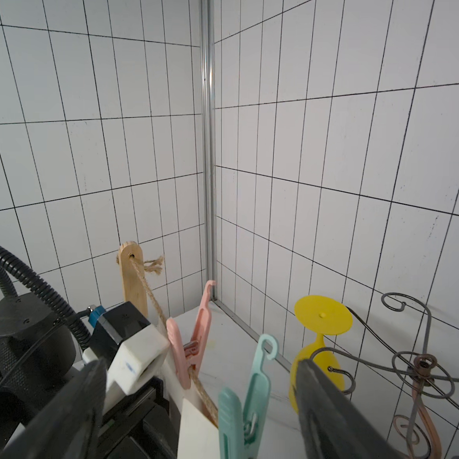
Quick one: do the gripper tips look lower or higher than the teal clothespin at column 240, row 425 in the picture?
higher
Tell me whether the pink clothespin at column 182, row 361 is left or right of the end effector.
left
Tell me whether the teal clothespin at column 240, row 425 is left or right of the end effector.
right
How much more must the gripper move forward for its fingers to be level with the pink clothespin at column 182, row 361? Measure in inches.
2.6 inches
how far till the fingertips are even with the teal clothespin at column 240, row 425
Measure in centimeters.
1.9 centimeters
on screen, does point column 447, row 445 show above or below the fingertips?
below
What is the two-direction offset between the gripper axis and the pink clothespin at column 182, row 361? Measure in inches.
left: 0.5 inches, down: 3.2 inches
